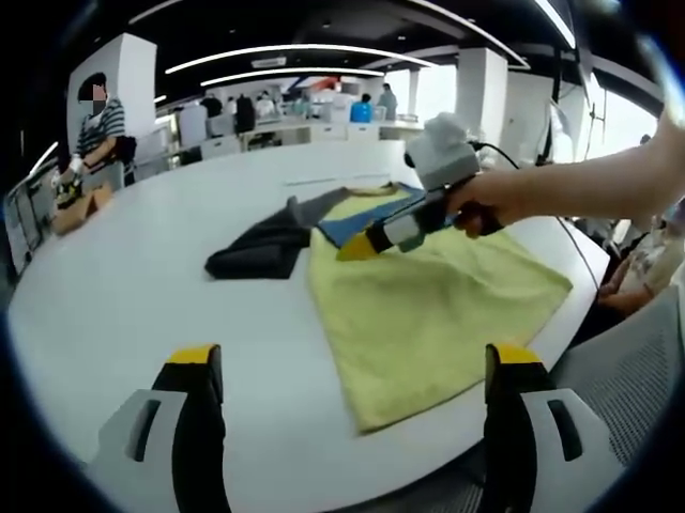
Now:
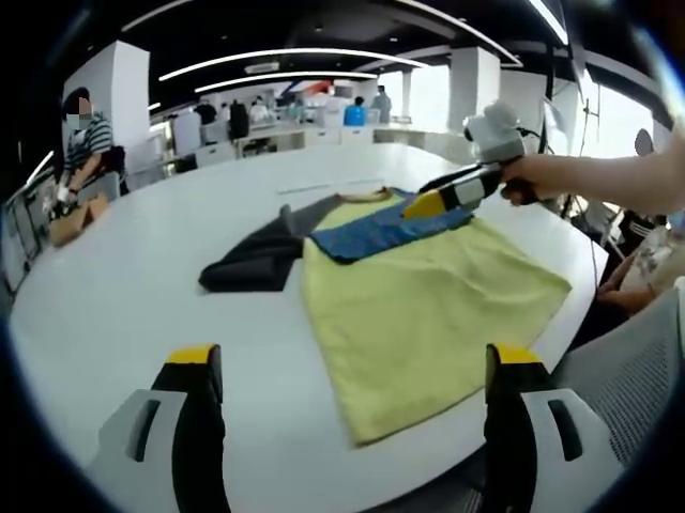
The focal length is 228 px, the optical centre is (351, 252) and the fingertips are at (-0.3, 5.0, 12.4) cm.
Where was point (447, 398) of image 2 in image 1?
[451, 387]
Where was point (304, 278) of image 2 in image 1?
[311, 267]
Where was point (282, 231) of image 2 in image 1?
[288, 221]
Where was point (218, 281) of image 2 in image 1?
[225, 268]
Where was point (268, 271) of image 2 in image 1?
[275, 259]
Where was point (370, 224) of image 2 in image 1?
[377, 217]
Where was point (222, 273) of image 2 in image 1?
[229, 260]
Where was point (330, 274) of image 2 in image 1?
[336, 263]
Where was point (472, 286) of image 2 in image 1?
[476, 280]
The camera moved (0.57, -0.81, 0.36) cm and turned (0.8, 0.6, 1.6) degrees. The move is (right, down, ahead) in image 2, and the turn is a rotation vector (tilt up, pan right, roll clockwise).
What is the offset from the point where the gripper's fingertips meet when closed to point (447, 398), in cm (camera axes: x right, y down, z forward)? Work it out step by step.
Same point in image 1: (451, 387)
Lens distortion: too large to triangulate
Depth ≈ 14.8 cm
Right of the camera ≈ 8.0 cm
Down from the camera ≈ 12.1 cm
From the fingertips = (right, down, depth) - fingertips = (8.0, 12.1, 14.8) - (-0.3, 5.0, 12.4) = (8.3, 7.1, 2.4) cm
Would closing now pinch that exact spot? no
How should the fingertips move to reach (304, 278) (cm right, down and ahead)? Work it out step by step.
Same point in image 1: (311, 267)
Lens distortion: small
Without the rotation = (311, 267) rotated by (-0.8, -0.6, -1.6) degrees = (309, 271)
Parallax in y = 271 - 278 = -7 px, too small to triangulate
Depth ≈ 27.8 cm
Right of the camera ≈ -5.9 cm
Down from the camera ≈ 3.2 cm
From the fingertips = (right, down, depth) - fingertips = (-5.9, 3.2, 27.8) - (-0.3, 5.0, 12.4) = (-5.6, -1.8, 15.4) cm
Would closing now pinch that exact spot? no
